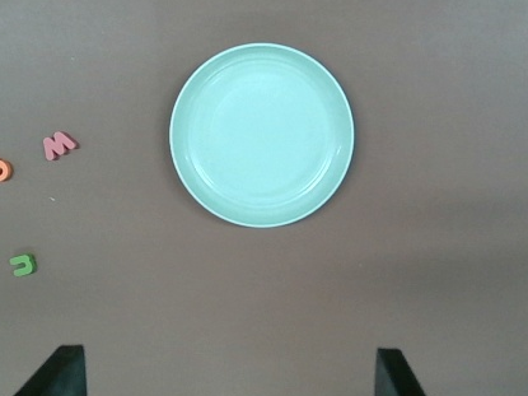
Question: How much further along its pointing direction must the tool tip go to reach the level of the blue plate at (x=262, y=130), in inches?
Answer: 16 in.

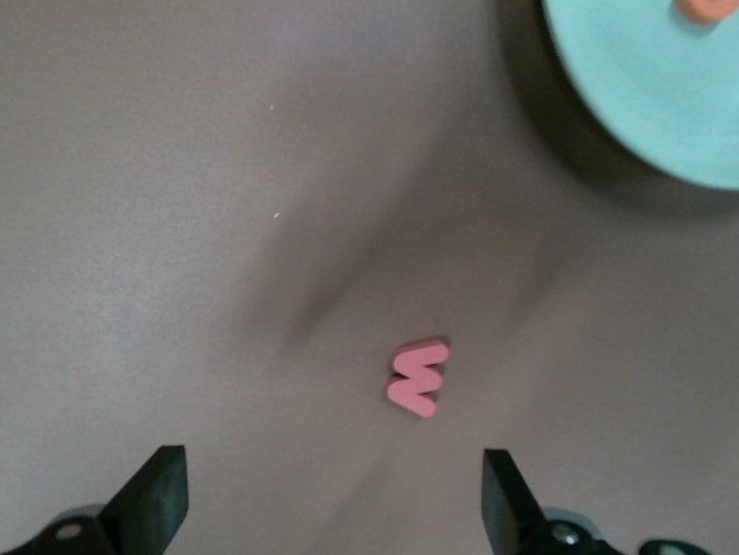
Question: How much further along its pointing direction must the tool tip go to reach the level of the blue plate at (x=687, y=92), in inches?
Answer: 3 in.

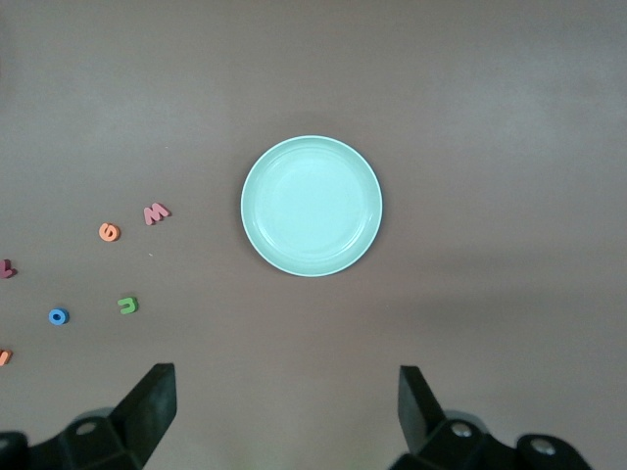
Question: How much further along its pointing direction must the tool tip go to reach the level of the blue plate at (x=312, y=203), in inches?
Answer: 16 in.

